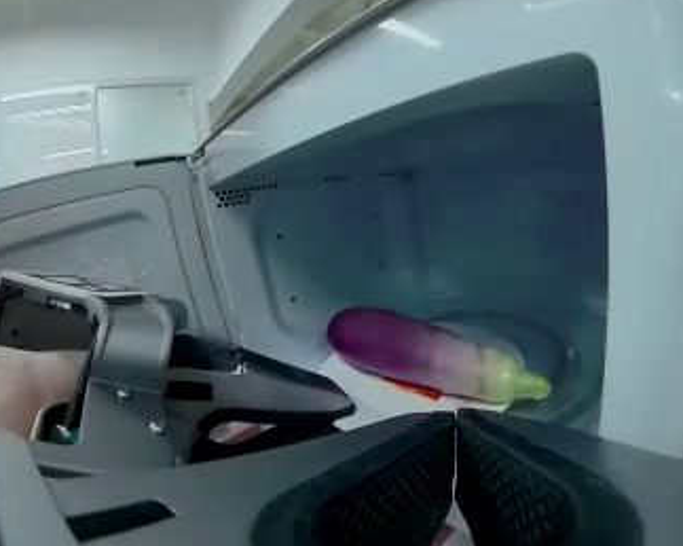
Can you tell how far the eggplant @ [432, 354] is from the camera (inches)? No need to be exact. Tell me briefly. I'd estimate 8 inches.
How far do you reckon the microwave @ [675, 100] is from the point at [204, 392] (inches)? No need to be exact. Tell me briefly. I get 8 inches.
Depth reading at the point at [204, 392] (inches)? No need to be exact. Tell me briefly. The point at [204, 392] sits about 7 inches away.
How much distance separates the camera from the point at [616, 159] (inches)? No need to be exact. Tell me briefly. 2 inches, roughly.
I want to know how far the point at [675, 329] is from the eggplant @ [432, 354]. Give it in inches. No need to be exact. Tell me briefly. My estimate is 6 inches.
